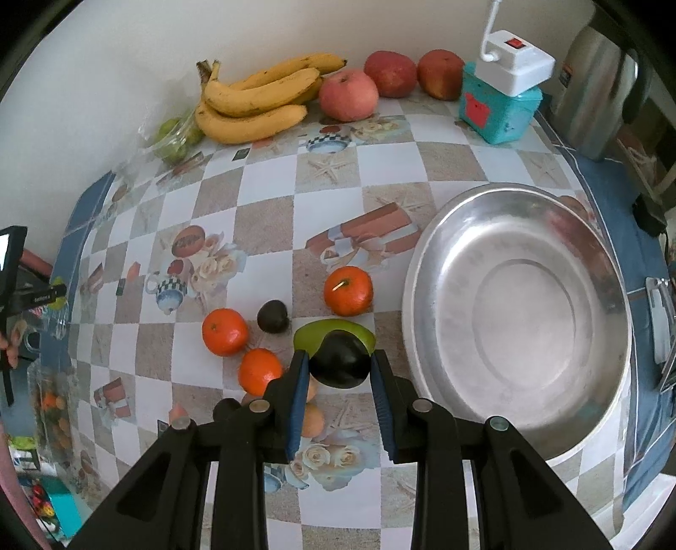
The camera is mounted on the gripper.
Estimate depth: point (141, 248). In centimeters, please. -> 27.8
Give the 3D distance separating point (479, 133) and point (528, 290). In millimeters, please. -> 201
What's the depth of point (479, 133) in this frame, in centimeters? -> 24.0
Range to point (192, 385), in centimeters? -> 21.0
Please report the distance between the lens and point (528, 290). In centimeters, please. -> 18.4
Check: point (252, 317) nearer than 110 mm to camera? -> Nope
